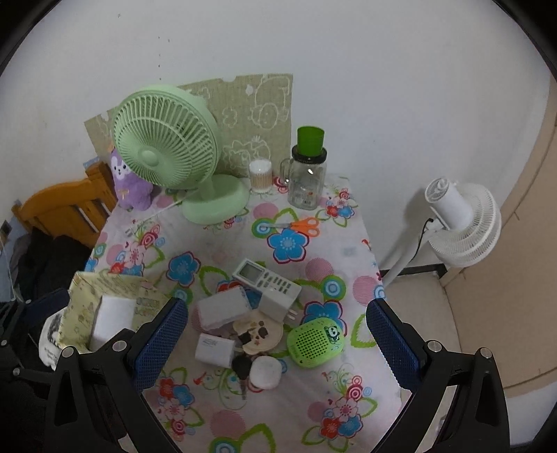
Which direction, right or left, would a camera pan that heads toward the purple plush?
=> left
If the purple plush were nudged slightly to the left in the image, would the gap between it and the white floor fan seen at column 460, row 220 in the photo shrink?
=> no
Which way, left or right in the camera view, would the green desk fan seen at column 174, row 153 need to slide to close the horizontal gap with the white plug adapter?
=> right
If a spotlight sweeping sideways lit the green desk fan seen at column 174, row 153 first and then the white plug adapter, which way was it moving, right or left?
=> right
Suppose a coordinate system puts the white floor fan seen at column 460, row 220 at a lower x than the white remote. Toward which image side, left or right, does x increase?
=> left
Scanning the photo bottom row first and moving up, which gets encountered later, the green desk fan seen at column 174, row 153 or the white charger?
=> the green desk fan
